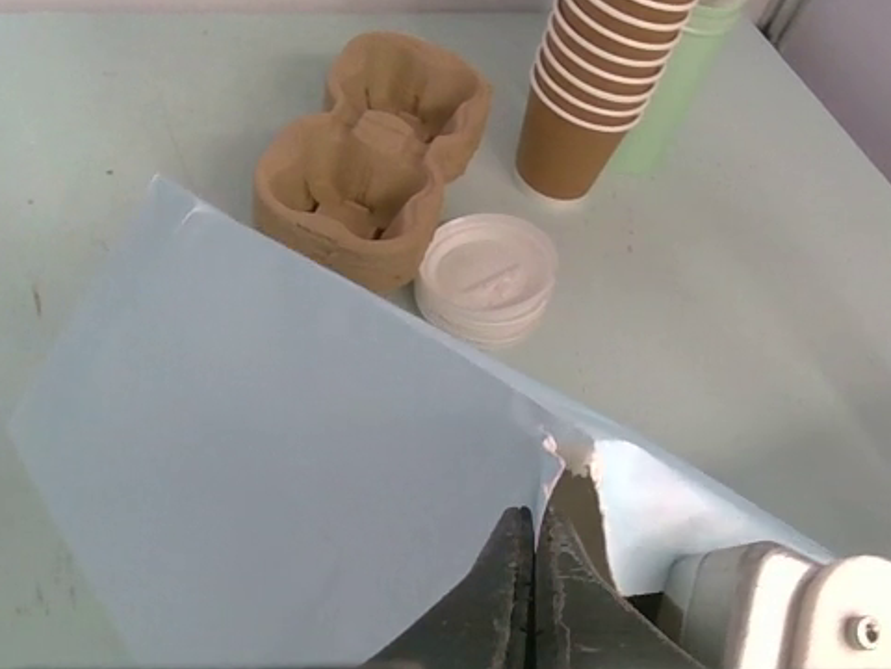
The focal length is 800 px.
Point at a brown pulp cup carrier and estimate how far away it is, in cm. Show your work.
Pixel: (357, 168)
Edges: (303, 117), (444, 187)
Apparent span = sqrt((444 - 303)^2 + (187 - 117)^2) = 157 px
True span ≈ 9.8 cm
Depth = focal length * true span / apparent span = 800 * 9.8 / 157 = 49.9 cm
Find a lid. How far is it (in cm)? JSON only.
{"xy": [489, 268], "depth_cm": 54.2}
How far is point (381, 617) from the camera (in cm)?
18.8
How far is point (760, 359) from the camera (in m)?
0.63
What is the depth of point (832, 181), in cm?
80.3
